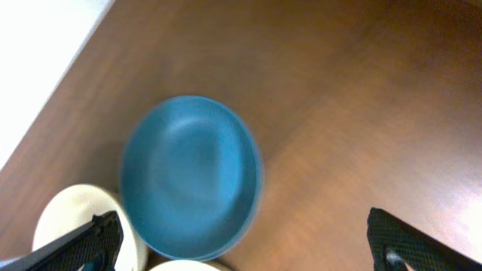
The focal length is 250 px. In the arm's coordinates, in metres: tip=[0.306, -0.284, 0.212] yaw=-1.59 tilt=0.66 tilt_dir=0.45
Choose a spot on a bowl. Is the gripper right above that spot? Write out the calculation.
Bowl: at (191, 185)
Spot straight below the gripper: (299, 188)
Gap right in the picture ≈ -0.152 m
Gap up in the picture ≈ 0.000 m
Picture right, in the arm's axes = (cos(yaw), sin(yaw)) = (cos(-1.59), sin(-1.59)) = (-0.019, -1.000)
Picture up, in the arm's axes = (-sin(yaw), cos(yaw)) = (1.000, -0.019)
Move = gap right × picture right + gap up × picture up = -0.152 × (-0.019, -1.000) + 0.000 × (1.000, -0.019) = (0.003, 0.152) m
Target = tip + move = (0.306, -0.284) + (0.003, 0.152) = (0.309, -0.132) m
Length of the move = √(0.003² + 0.152²) = 0.152 m
Lined up (within 0.02 m)? 0.152 ≥ 0.02, so no
